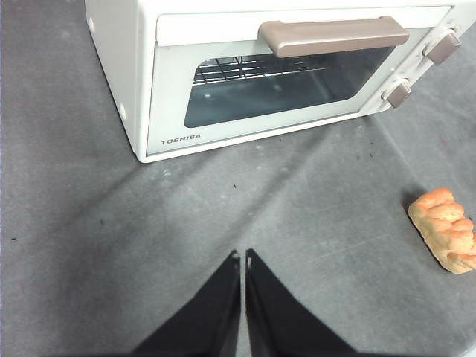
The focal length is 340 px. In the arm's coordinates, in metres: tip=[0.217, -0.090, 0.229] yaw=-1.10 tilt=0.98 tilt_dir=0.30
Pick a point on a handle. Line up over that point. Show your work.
Handle: at (301, 39)
Spot straight below the gripper: (185, 340)
Error right in the picture ≈ 0.045 m
Error up in the picture ≈ 0.165 m
Picture right, in the arm's axes = (cos(yaw), sin(yaw)) = (cos(-1.10), sin(-1.10)) = (0.454, -0.891)
Picture up, in the arm's axes = (-sin(yaw), cos(yaw)) = (0.891, 0.454)
Move = error right × picture right + error up × picture up = 0.045 × (0.454, -0.891) + 0.165 × (0.891, 0.454) = (0.167, 0.035) m
Goal = tip + move = (0.217, -0.090) + (0.167, 0.035) = (0.384, -0.055) m
Length of the move = √(0.167² + 0.035²) = 0.171 m
Lined up to begin with (within 0.02 m)? 0.171 ≥ 0.02, so no
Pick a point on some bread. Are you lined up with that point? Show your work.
Bread: at (447, 232)
Spot straight below the gripper: (185, 340)
Error right in the picture ≈ 0.292 m
Error up in the picture ≈ 0.122 m
Picture right, in the arm's axes = (cos(yaw), sin(yaw)) = (cos(-1.10), sin(-1.10)) = (0.454, -0.891)
Picture up, in the arm's axes = (-sin(yaw), cos(yaw)) = (0.891, 0.454)
Move = error right × picture right + error up × picture up = 0.292 × (0.454, -0.891) + 0.122 × (0.891, 0.454) = (0.241, -0.205) m
Goal = tip + move = (0.217, -0.090) + (0.241, -0.205) = (0.458, -0.295) m
Length of the move = √(0.241² + (-0.205)²) = 0.316 m
Lined up (within 0.02 m)? 0.316 ≥ 0.02, so no
